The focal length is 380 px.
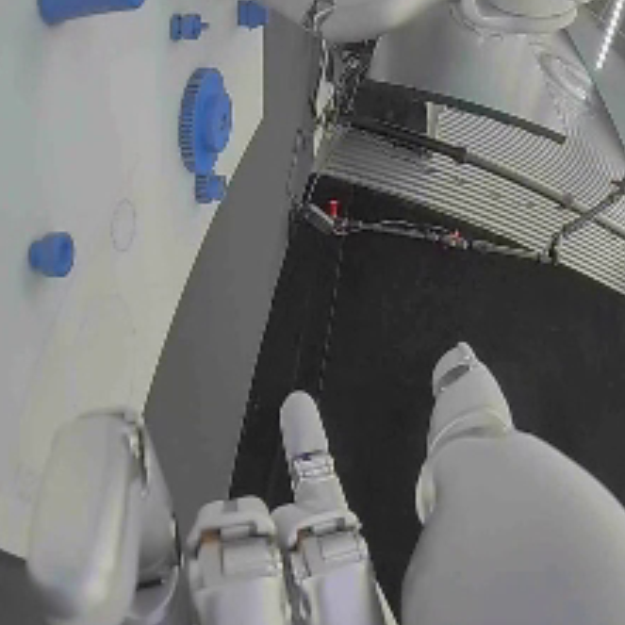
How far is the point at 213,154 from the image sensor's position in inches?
11.59

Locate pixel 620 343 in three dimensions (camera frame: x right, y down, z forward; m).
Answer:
(1.078, 0.021, 1.067)

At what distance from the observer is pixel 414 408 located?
908mm

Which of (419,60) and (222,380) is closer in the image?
(222,380)

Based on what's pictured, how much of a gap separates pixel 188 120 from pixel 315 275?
81.7 centimetres

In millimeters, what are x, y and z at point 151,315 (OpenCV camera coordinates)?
(-113, -3, 268)

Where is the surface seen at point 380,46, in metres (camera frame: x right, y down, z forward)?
(0.106, -0.432, 0.727)

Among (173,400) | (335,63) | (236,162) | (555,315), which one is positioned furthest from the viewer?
(555,315)

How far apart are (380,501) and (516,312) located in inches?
25.41

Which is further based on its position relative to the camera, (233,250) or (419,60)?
(419,60)

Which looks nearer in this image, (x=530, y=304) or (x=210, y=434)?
(x=210, y=434)

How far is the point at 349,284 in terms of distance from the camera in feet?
3.498

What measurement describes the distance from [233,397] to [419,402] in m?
0.549

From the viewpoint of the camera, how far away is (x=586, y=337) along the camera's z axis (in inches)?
41.55

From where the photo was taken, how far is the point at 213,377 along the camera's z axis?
0.434 meters

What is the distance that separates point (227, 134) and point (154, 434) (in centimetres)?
18.9

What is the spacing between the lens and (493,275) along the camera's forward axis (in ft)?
3.668

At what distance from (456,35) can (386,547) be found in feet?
3.194

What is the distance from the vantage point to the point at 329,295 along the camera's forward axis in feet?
3.435

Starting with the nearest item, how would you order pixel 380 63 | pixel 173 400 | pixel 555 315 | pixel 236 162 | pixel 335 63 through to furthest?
pixel 173 400 → pixel 236 162 → pixel 380 63 → pixel 335 63 → pixel 555 315

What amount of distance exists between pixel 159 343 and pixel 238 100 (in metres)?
0.196

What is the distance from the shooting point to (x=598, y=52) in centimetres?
326.7

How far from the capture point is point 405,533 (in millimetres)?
770
